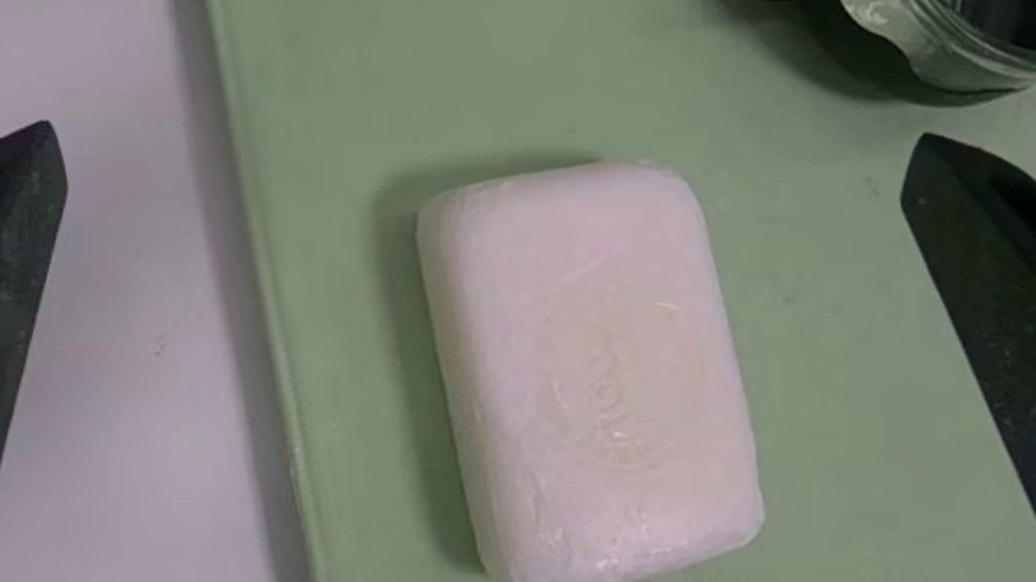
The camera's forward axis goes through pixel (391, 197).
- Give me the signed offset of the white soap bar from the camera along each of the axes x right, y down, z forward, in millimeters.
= 37, 14, 238
